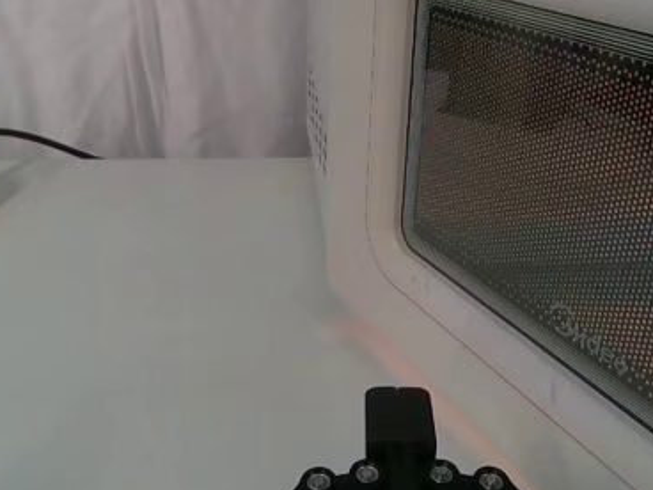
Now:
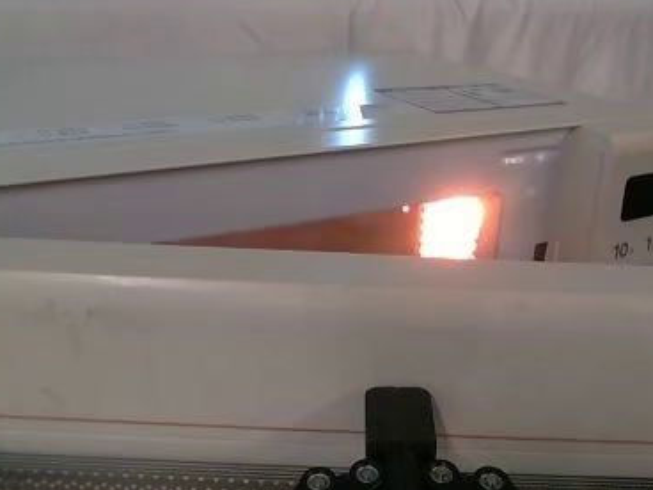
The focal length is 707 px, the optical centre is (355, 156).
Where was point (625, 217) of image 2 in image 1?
out of view
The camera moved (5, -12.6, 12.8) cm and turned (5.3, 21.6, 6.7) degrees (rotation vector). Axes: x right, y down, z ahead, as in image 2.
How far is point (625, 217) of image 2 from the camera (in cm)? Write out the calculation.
Match in image 1: out of view, so can't triangulate
Depth: about 35.3 cm
